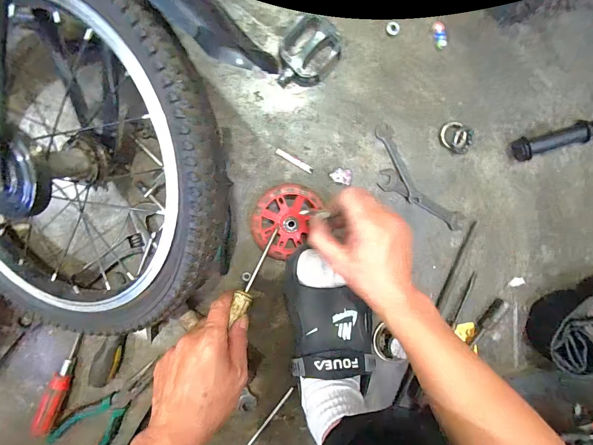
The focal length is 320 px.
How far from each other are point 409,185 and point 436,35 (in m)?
0.200

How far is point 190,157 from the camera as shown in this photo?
246mm

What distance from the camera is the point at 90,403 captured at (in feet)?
1.451

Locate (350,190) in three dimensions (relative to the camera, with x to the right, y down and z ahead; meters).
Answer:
(0.056, -0.033, 0.331)

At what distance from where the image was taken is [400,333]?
1.017 ft

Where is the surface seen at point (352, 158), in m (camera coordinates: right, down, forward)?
(0.077, -0.090, 0.442)

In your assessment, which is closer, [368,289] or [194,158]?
[194,158]

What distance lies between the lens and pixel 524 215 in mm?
471

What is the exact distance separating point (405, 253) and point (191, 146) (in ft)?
0.772

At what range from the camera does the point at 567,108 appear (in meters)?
0.456

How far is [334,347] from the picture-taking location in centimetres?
38.2

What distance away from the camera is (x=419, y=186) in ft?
1.480

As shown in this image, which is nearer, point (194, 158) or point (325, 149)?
point (194, 158)

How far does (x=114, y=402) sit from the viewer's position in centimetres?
44.6

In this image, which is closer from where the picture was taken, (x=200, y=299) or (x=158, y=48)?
(x=158, y=48)

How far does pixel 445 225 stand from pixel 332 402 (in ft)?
0.949

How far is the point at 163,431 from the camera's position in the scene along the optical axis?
0.278m

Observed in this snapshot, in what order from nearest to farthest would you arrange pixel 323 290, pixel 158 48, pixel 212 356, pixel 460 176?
pixel 158 48 → pixel 212 356 → pixel 323 290 → pixel 460 176

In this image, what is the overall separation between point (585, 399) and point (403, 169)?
0.407m

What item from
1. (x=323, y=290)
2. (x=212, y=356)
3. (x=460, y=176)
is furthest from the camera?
(x=460, y=176)

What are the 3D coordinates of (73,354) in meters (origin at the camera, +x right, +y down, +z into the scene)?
(-0.308, 0.182, 0.439)

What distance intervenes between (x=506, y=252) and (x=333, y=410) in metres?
0.344

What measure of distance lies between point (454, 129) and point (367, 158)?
12.4 centimetres
